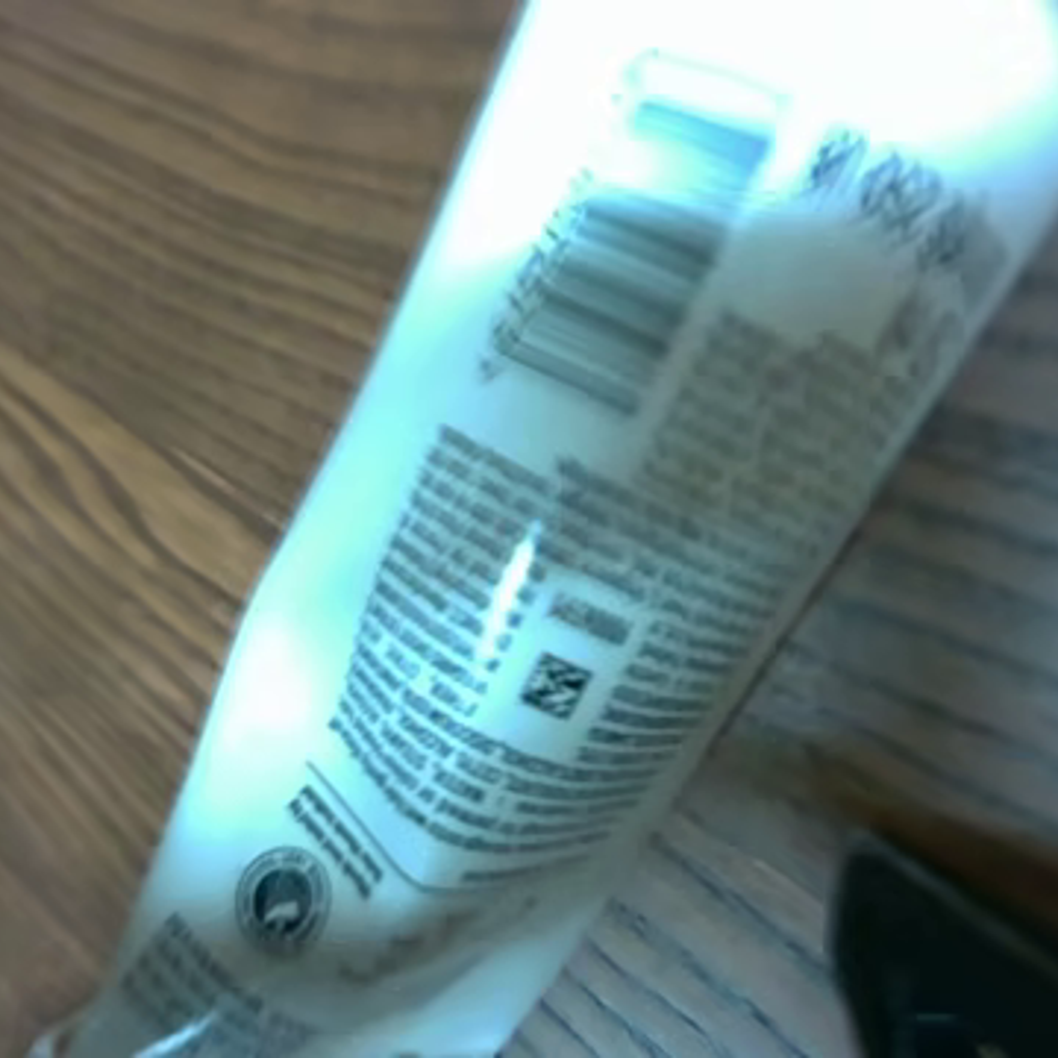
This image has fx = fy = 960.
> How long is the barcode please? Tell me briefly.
2.0 centimeters, roughly.
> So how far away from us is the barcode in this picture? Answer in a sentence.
I'd say 6.8 centimeters.
